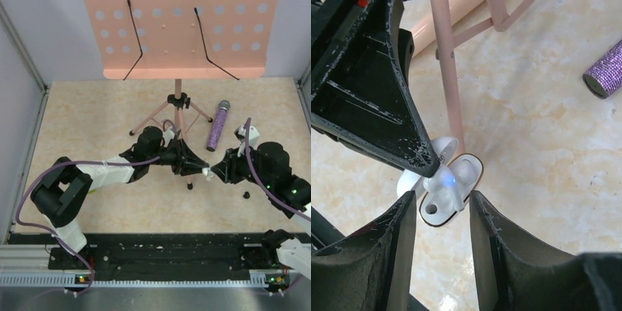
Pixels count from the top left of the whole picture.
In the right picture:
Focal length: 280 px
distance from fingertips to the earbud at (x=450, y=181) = 2.0 centimeters
